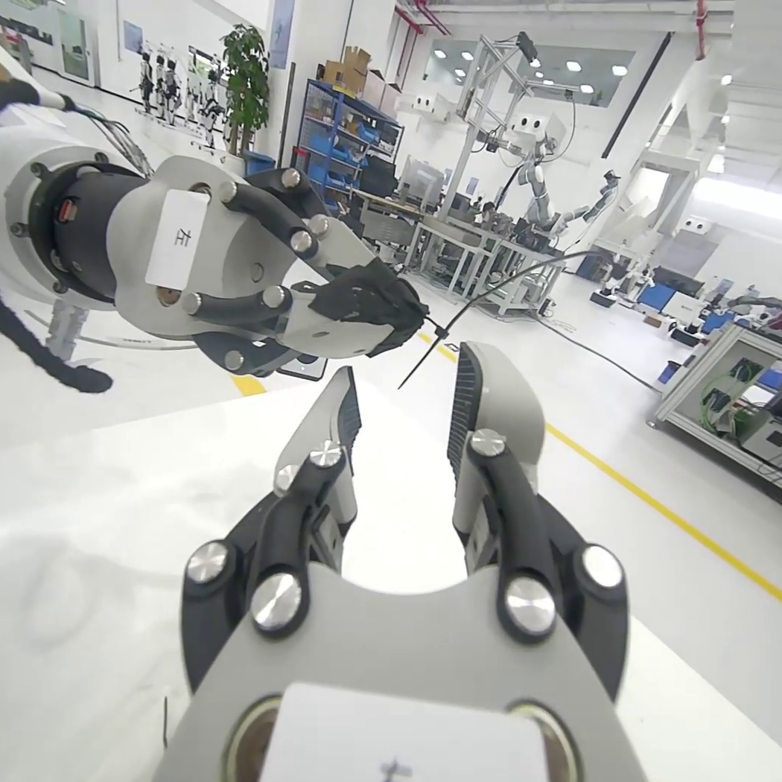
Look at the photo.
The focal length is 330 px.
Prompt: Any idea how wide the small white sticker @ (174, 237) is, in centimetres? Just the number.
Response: 1.8

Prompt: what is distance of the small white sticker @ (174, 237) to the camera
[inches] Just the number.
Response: 5.2

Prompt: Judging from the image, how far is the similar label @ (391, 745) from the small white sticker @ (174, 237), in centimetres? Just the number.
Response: 16.2

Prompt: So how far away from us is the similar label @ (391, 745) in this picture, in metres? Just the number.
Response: 0.041

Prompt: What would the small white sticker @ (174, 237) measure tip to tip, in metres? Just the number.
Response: 0.039

